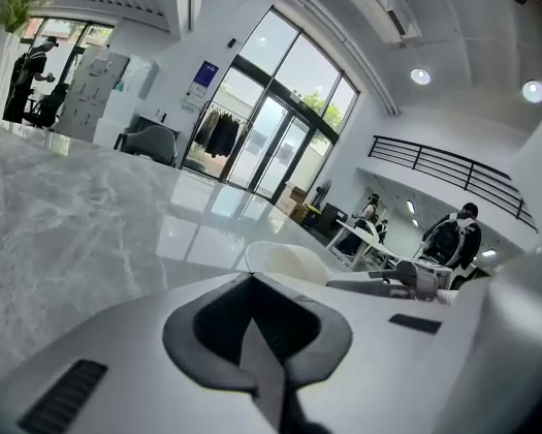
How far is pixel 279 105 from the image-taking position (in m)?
3.19

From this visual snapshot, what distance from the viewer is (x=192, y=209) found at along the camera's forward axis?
0.33m

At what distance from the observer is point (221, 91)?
2487 mm

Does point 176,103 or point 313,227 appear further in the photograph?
point 313,227

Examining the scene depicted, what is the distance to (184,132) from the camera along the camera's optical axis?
236.2 centimetres

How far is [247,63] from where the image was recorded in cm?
235.4

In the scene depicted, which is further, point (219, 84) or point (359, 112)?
point (359, 112)

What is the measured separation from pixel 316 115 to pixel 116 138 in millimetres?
4451

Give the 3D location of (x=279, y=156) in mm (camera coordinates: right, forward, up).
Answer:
(236, 3837, 1547)

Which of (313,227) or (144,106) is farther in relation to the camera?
(313,227)

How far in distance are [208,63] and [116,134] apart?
2.08m

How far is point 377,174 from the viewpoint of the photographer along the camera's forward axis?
4.23 m

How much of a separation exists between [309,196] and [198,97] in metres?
3.76

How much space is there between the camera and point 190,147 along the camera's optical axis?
2.57 m

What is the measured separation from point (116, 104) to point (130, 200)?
2.88 meters

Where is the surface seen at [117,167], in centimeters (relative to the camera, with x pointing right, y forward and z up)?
(-37.7, 26.4, 11.2)

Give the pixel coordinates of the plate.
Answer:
(280,260)

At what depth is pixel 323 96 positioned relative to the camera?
346.5 cm
